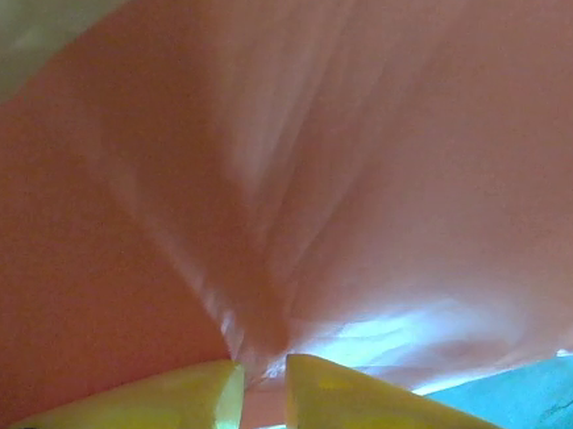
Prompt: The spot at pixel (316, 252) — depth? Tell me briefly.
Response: Somewhere near 8.4 centimetres.

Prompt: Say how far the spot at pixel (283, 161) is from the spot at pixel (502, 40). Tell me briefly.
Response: Roughly 4.0 centimetres.

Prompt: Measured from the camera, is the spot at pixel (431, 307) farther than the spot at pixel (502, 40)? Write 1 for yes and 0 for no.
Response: 1

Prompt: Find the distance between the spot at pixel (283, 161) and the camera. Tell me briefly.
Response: Maybe 7.2 centimetres.

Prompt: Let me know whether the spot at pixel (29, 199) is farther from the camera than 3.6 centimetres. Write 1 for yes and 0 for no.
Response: 1

